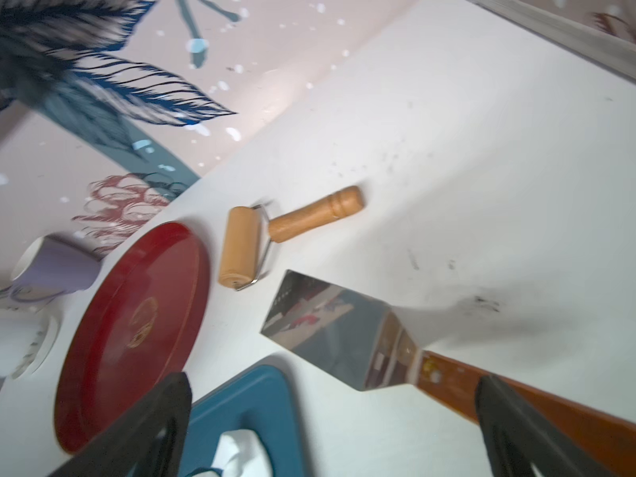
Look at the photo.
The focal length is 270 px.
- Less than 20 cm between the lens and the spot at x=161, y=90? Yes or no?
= no
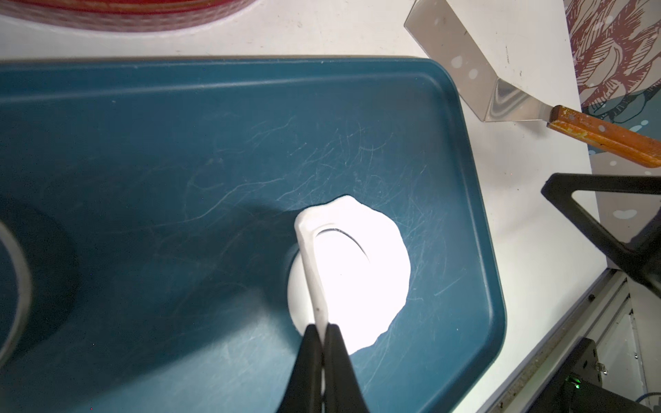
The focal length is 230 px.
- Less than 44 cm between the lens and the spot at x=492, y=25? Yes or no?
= yes
